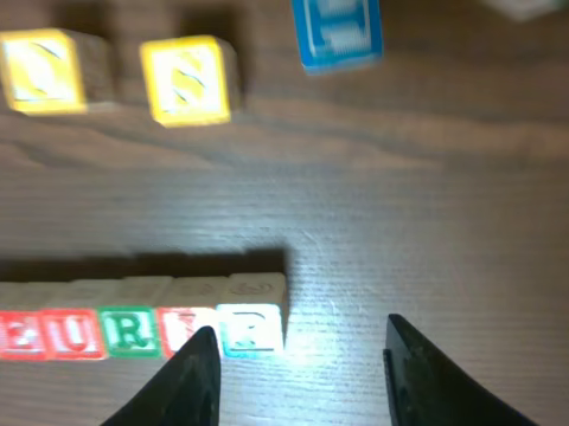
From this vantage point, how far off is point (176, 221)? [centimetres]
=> 20.0 centimetres
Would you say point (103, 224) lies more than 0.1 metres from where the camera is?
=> yes
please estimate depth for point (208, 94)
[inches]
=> 5.9 inches
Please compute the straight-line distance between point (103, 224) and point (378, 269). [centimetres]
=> 14.7 centimetres
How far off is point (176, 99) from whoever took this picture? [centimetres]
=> 15.1 centimetres
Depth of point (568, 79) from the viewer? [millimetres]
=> 163 millimetres
